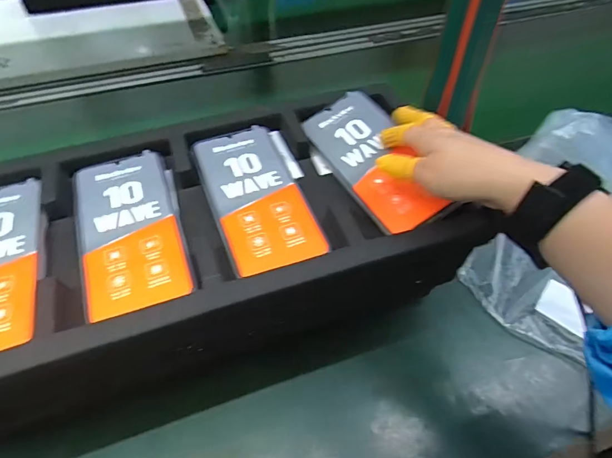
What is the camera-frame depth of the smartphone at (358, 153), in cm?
37.8
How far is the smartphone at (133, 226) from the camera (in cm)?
34.1
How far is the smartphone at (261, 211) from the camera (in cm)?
36.3
